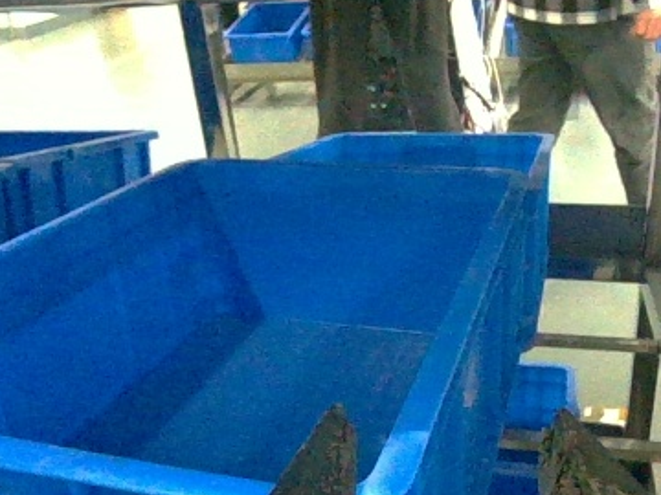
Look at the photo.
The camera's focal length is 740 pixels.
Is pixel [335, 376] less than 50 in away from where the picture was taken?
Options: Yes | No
Yes

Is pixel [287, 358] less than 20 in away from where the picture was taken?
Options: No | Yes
No

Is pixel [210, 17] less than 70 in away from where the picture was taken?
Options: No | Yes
Yes

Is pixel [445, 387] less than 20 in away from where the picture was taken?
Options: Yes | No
Yes

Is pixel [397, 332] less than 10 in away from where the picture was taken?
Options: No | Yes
No

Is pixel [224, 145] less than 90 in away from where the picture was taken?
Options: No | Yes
Yes

